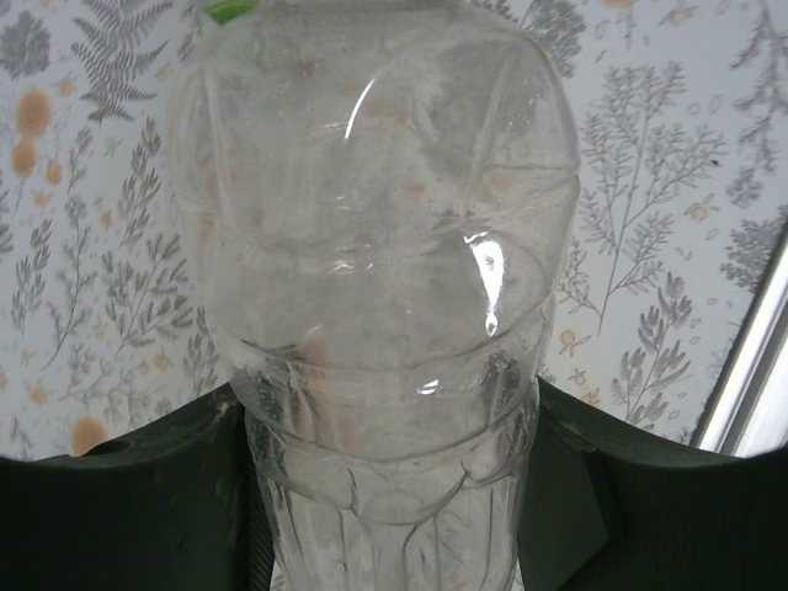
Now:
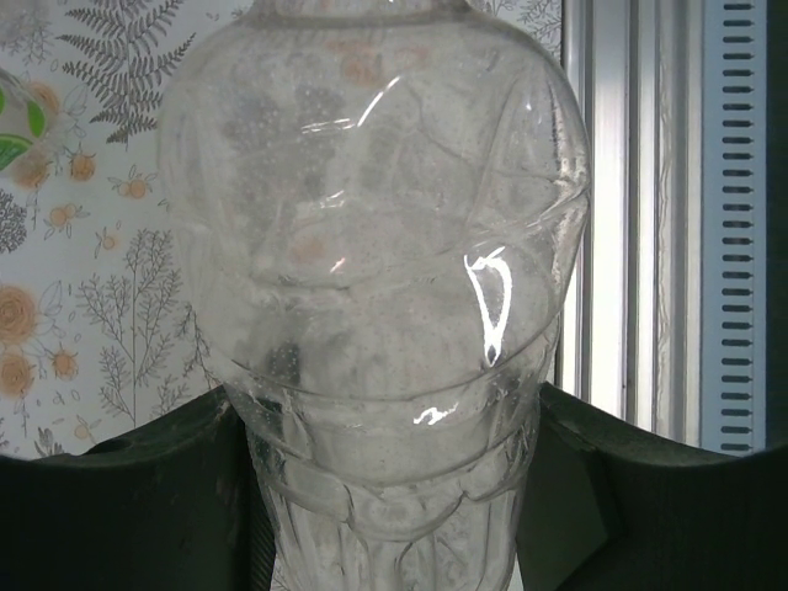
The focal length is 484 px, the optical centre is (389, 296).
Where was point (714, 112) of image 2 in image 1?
out of view
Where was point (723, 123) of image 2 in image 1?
out of view
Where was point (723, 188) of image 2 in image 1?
out of view
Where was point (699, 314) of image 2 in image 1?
out of view
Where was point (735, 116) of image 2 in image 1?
out of view
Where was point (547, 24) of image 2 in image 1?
out of view
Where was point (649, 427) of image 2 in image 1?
out of view
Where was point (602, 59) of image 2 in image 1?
out of view
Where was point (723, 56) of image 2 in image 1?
out of view
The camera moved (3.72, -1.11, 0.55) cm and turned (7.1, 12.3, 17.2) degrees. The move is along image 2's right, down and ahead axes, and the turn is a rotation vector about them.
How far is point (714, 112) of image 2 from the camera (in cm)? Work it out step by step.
Same point in image 1: out of view, so can't triangulate
Depth by eye ≈ 31.4 cm
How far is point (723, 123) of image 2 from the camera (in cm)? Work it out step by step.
Same point in image 1: out of view, so can't triangulate
Depth by eye ≈ 31.4 cm
